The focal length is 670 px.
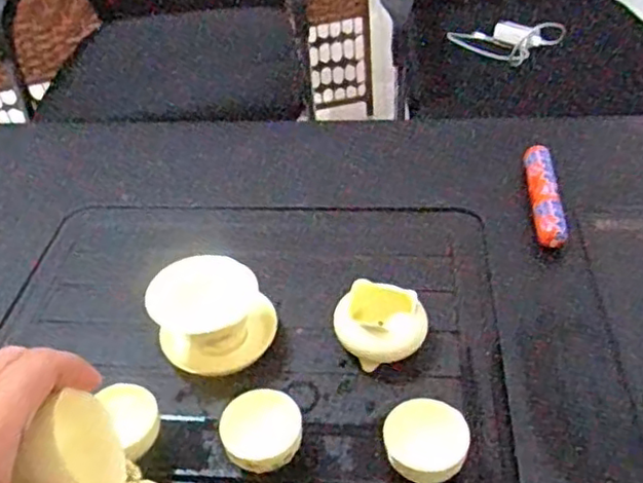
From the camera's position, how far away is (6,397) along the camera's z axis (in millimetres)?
278

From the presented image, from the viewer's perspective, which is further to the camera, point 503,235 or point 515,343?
point 503,235

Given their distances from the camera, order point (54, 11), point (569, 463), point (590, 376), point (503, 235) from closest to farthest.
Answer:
point (569, 463) → point (590, 376) → point (503, 235) → point (54, 11)

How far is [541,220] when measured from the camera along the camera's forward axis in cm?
67.4

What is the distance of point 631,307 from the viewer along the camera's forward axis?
603mm

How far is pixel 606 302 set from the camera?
615 mm

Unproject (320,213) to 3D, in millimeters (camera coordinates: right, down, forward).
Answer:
(-1, -32, 768)

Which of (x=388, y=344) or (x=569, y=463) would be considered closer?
(x=569, y=463)

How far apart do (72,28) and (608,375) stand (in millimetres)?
1462

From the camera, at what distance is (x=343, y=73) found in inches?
73.46

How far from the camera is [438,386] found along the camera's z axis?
560mm

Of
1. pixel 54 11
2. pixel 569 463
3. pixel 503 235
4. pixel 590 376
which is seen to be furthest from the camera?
pixel 54 11

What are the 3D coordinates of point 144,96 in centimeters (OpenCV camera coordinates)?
(-32.3, -26.5, 122.2)

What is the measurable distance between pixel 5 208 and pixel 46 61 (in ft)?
3.160

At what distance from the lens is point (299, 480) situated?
503mm

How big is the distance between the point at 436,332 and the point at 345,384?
0.330 feet

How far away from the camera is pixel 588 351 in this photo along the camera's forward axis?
573mm

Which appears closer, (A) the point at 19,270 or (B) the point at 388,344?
(B) the point at 388,344

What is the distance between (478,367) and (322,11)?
1369 mm

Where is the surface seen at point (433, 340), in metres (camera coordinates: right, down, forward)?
(0.101, 0.089, 0.599)

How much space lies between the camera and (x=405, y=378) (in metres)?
0.568

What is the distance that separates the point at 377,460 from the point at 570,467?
0.471 ft

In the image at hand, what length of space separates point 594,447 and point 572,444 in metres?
0.015
